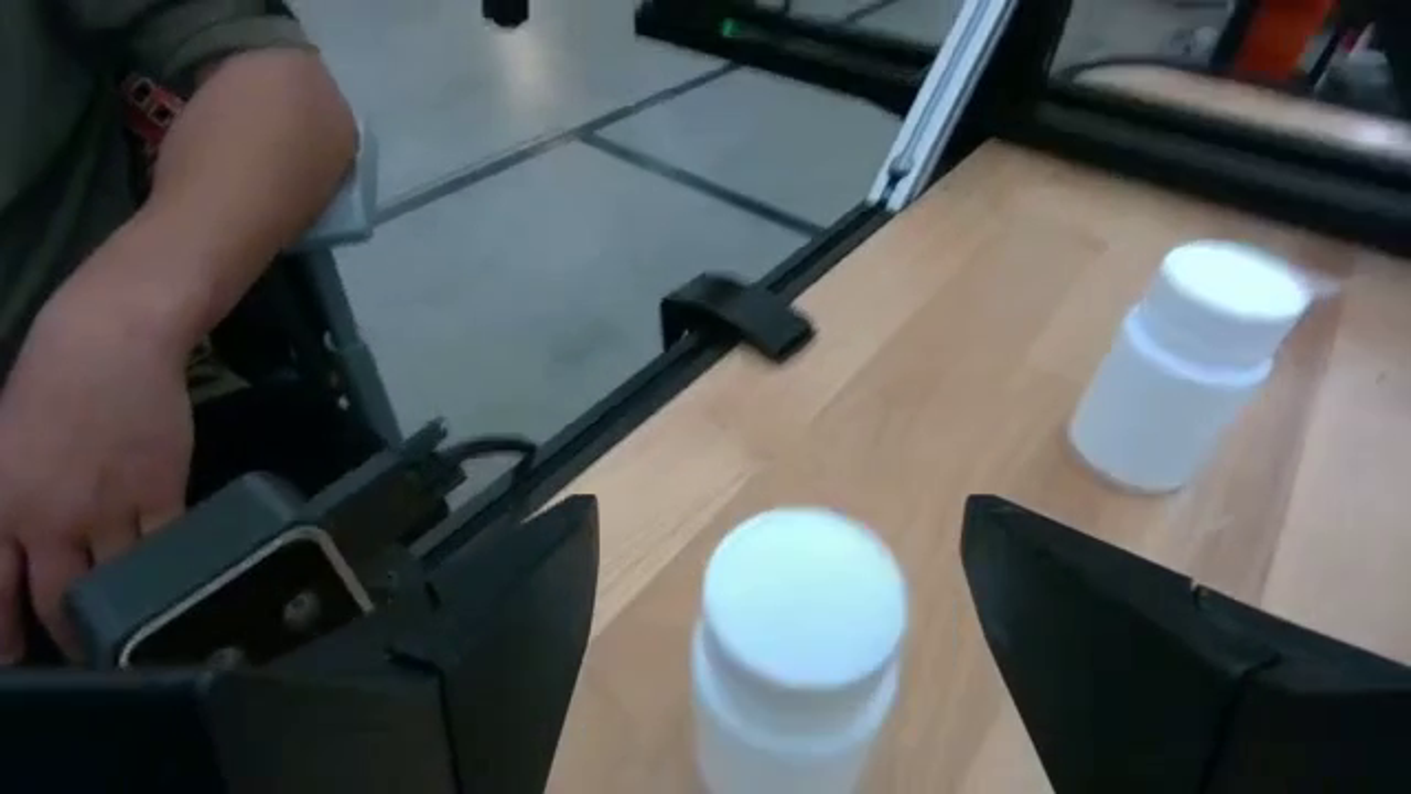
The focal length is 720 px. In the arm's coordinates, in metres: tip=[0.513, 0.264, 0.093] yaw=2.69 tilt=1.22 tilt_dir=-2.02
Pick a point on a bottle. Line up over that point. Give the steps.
Bottle: pixel (1187, 365)
Going straight down, the gripper lands at: (771, 577)
Error right in the picture ≈ 0.123 m
Error up in the picture ≈ 0.086 m
Picture right, in the arm's axes = (cos(yaw), sin(yaw)) = (cos(2.69), sin(2.69)) = (-0.900, 0.436)
Picture up, in the arm's axes = (-sin(yaw), cos(yaw)) = (-0.436, -0.900)
Move = error right * picture right + error up * picture up = 0.123 * (-0.900, 0.436) + 0.086 * (-0.436, -0.900) = (-0.148, -0.024) m
Goal = tip + move = (0.513, 0.264) + (-0.148, -0.024) = (0.365, 0.240) m
Length of the move = sqrt((-0.148)^2 + (-0.024)^2) = 0.150 m
Lined up before moving (within 0.02 m)? 0.150 >= 0.02, so no
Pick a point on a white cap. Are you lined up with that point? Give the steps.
White cap: pixel (1226, 298)
Going straight down, the gripper lands at: (771, 577)
Error right in the picture ≈ 0.126 m
Error up in the picture ≈ 0.089 m
Picture right, in the arm's axes = (cos(yaw), sin(yaw)) = (cos(2.69), sin(2.69)) = (-0.900, 0.436)
Picture up, in the arm's axes = (-sin(yaw), cos(yaw)) = (-0.436, -0.900)
Move = error right * picture right + error up * picture up = 0.126 * (-0.900, 0.436) + 0.089 * (-0.436, -0.900) = (-0.152, -0.025) m
Goal = tip + move = (0.513, 0.264) + (-0.152, -0.025) = (0.361, 0.239) m
Length of the move = sqrt((-0.152)^2 + (-0.025)^2) = 0.154 m
Lined up (within 0.02 m)? 0.154 >= 0.02, so no
